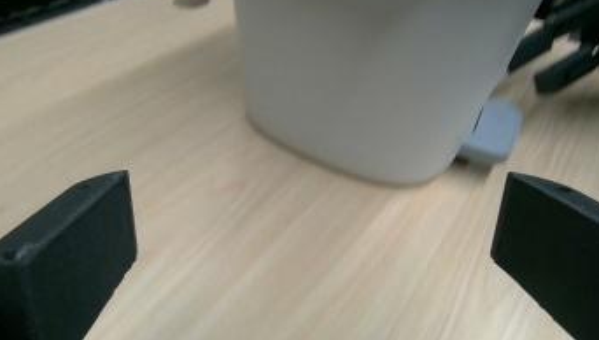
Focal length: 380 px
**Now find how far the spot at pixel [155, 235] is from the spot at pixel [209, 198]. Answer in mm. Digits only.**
43

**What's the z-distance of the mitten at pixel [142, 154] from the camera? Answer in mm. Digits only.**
no mitten in this image

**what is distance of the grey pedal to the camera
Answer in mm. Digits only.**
280

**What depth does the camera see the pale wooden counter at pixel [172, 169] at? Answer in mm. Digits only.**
275

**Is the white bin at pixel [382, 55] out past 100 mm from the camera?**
yes

